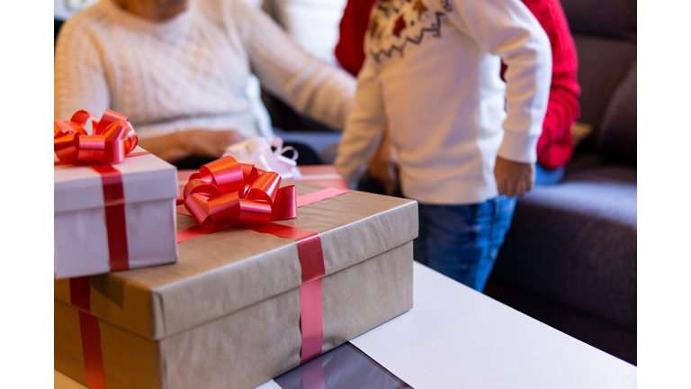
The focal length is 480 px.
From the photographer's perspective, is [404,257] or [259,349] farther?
[404,257]

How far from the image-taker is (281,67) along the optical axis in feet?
4.15

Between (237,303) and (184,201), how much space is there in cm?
16

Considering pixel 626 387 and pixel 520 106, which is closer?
pixel 626 387

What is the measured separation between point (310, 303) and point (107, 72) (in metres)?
0.89

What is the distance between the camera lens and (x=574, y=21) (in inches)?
56.9

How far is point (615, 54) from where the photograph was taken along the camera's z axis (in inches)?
53.2

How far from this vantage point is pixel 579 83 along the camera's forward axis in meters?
1.41

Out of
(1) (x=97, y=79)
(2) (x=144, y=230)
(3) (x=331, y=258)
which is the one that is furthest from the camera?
(1) (x=97, y=79)

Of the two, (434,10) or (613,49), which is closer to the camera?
(434,10)

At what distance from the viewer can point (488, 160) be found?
83 cm

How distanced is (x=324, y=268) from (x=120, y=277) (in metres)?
0.17

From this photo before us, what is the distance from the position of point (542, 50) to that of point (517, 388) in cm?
48

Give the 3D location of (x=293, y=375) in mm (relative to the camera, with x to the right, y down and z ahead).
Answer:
(-47, 163, 435)

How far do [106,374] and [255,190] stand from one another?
0.20 metres

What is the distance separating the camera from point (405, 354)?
0.47 m

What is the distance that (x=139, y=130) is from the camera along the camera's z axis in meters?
1.13

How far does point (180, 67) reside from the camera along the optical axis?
1.15m

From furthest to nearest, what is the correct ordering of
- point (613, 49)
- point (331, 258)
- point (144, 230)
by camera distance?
point (613, 49) > point (331, 258) > point (144, 230)

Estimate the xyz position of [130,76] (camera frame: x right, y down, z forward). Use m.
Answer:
(-0.48, -0.27, 1.09)

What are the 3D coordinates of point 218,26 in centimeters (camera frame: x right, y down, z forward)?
(-32, -42, 122)

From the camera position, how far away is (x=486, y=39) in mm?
707

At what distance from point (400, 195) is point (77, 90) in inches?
29.8
